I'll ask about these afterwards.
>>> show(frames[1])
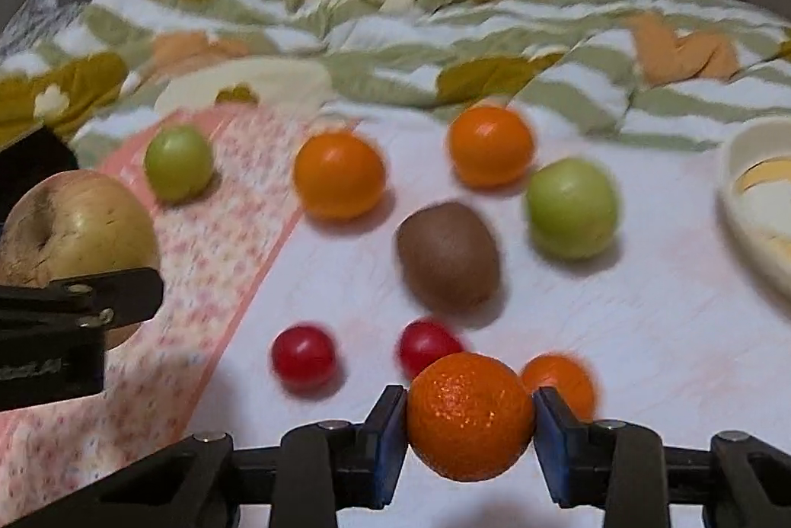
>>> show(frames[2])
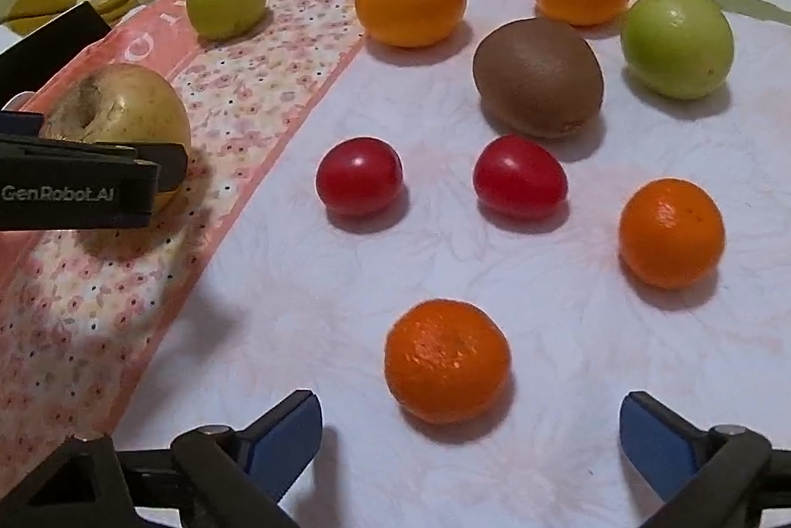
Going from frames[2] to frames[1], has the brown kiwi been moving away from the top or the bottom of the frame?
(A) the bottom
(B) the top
(B) the top
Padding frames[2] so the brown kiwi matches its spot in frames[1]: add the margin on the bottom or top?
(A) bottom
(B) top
(B) top
